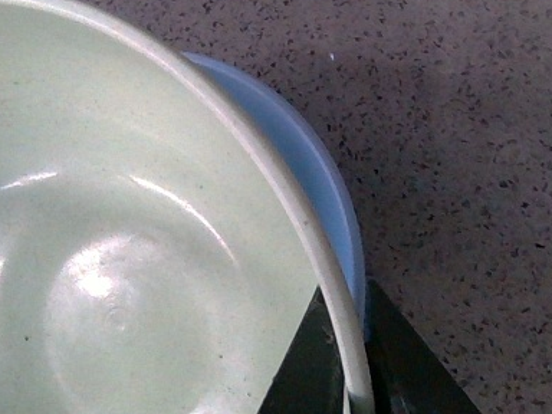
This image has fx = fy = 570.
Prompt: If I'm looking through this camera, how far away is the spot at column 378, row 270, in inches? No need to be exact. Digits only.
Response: 8

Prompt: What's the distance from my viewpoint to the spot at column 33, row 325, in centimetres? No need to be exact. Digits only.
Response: 15

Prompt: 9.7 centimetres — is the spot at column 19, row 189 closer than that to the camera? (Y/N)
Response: N

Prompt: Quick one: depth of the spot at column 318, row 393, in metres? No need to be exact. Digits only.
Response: 0.07

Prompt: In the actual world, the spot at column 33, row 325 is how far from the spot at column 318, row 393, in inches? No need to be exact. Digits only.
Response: 4

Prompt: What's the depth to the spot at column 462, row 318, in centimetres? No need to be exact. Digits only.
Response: 19

